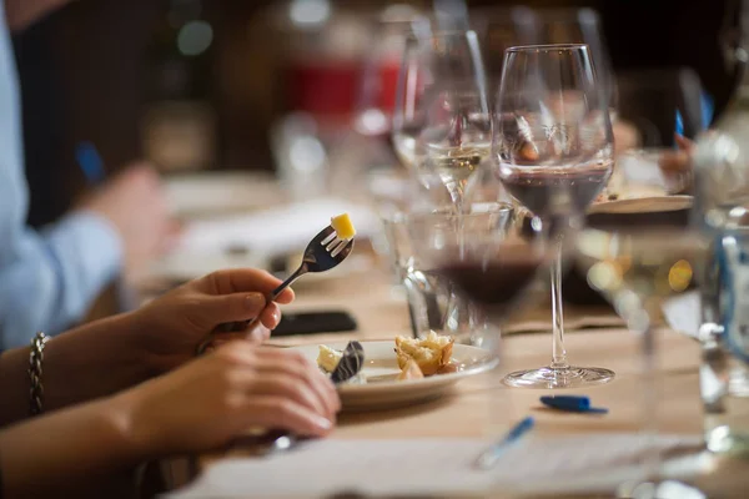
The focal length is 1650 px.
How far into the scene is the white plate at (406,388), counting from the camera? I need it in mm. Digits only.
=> 958
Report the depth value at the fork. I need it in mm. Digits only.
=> 1074
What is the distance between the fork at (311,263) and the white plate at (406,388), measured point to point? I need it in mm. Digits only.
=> 148
